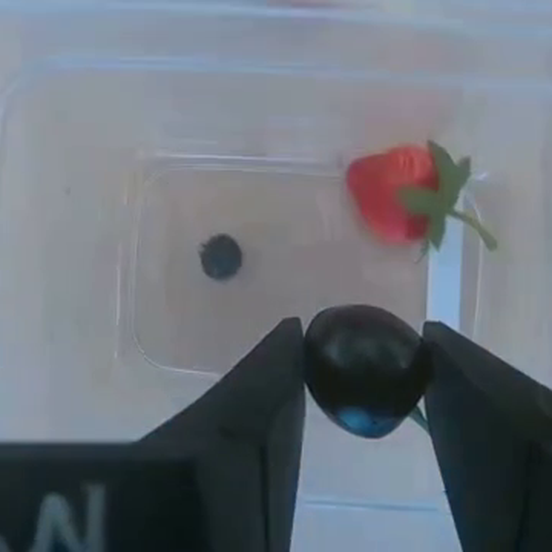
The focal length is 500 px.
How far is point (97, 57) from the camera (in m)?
0.18
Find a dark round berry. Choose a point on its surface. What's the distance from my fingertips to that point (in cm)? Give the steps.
Where the fingertips would meet: at (364, 361), depth ≈ 10.9 cm
Dark round berry: at (362, 368), depth ≈ 8.9 cm
Forward = object depth - fingertip depth = 8.9 - 10.9 = -2.0 cm
Right of the fingertips ≈ -0.2 cm
Down from the fingertips ≈ -0.2 cm
Total distance = √(forward² + right² + down²) = √((-2.0)² + (-0.2)² + (-0.2)²) = 2.0 cm
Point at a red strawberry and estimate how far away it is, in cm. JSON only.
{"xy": [391, 189], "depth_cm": 16.2}
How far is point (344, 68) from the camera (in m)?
0.18
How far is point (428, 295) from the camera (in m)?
0.18
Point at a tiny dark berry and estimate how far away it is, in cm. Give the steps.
Location: (221, 255)
Opposite edges: (211, 238), (231, 277)
Span in pixels = √((231 - 211)² + (277 - 238)²) = 44 px
Actual span ≈ 1.5 cm
Distance = focal length × actual span / span in pixels = 500 × 1.5 / 44 = 17.0 cm
